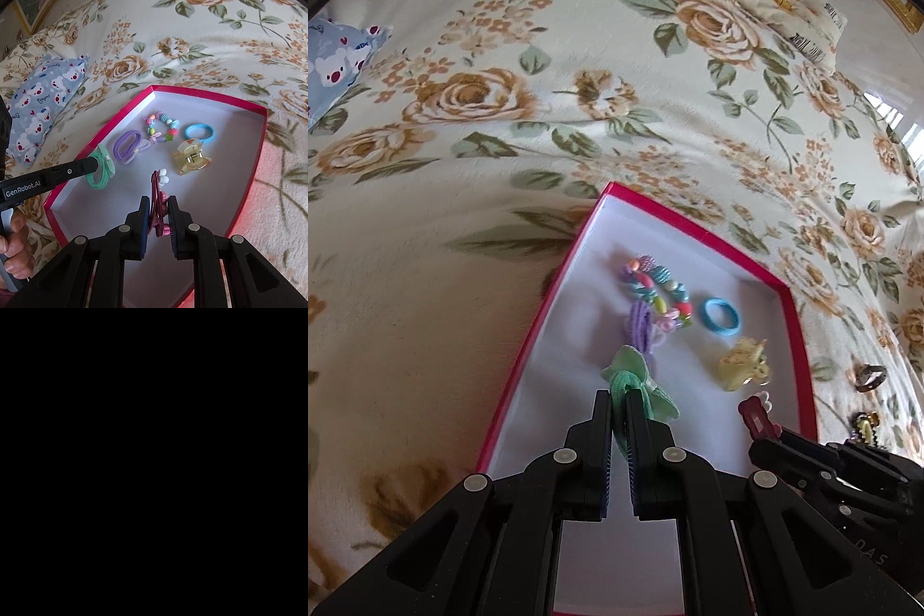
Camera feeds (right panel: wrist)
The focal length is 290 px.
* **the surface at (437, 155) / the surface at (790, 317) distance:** 402 mm
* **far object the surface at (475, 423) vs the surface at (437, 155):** the surface at (437, 155)
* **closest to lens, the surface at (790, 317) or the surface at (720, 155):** the surface at (790, 317)
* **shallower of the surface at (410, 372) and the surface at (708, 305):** the surface at (410, 372)
